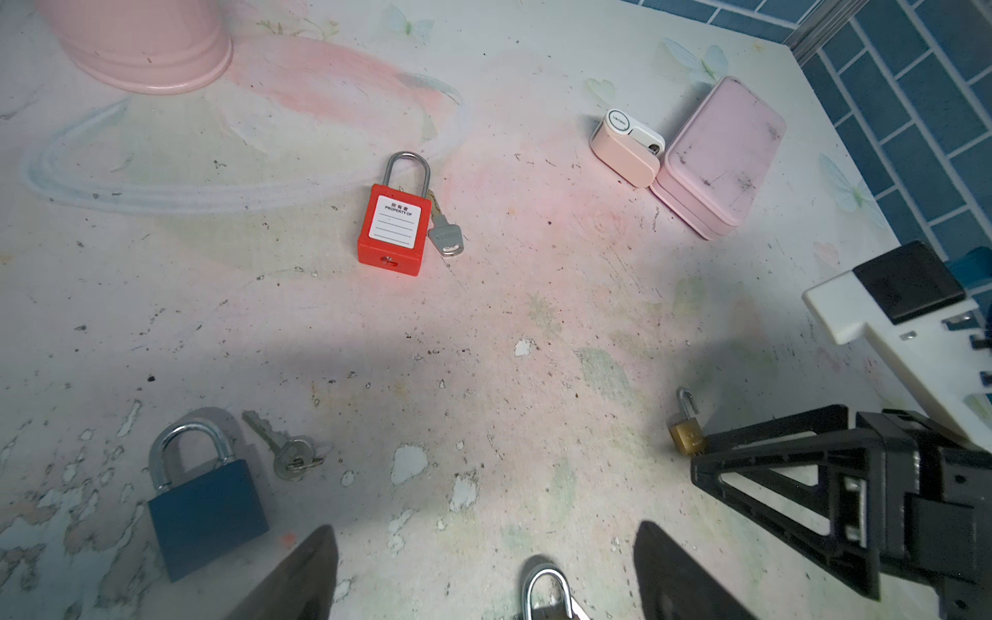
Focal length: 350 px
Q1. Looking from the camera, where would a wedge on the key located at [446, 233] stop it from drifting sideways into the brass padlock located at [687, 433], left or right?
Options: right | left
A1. right

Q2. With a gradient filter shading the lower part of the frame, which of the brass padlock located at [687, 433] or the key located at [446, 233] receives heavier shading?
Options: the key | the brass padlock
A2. the brass padlock

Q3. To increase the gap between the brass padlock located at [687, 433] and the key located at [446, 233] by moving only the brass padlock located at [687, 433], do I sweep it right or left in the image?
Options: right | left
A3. right

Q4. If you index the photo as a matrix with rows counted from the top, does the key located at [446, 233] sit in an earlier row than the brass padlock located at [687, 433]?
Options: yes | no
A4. yes

